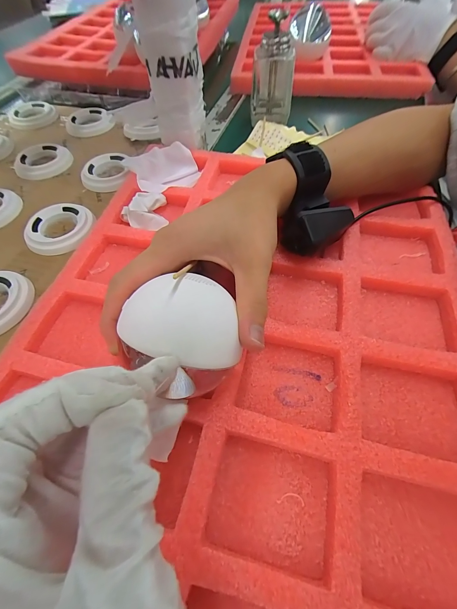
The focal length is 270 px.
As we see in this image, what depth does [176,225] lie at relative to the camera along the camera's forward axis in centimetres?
17.1

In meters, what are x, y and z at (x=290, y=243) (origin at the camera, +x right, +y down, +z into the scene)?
(0.051, -0.050, 0.227)

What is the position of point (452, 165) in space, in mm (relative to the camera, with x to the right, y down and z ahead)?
(222, -138, 270)

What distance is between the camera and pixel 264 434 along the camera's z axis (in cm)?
16.6

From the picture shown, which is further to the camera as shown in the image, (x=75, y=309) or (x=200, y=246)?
(x=75, y=309)

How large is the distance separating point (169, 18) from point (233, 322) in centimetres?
27.4

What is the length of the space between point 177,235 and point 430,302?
0.208 metres

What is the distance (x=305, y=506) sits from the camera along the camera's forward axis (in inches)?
6.16

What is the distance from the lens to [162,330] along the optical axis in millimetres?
140

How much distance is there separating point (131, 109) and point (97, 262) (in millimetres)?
192

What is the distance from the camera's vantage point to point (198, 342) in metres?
0.145

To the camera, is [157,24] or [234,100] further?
[234,100]

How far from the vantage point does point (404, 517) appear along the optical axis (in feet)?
0.499

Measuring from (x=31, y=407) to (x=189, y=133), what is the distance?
33.1cm

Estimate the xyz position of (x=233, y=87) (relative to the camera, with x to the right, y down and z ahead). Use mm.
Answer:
(9, -385, 484)

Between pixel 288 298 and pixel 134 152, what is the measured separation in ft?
1.070

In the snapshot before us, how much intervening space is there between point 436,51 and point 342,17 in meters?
0.311

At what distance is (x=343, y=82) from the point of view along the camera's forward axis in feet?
1.515

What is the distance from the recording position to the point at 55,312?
0.223 m

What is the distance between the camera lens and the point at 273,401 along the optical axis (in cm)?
18.9

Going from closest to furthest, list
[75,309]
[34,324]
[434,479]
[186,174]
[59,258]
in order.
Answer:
[434,479] → [34,324] → [75,309] → [59,258] → [186,174]

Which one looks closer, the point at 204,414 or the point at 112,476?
the point at 112,476

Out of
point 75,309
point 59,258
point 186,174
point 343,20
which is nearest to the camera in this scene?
point 75,309
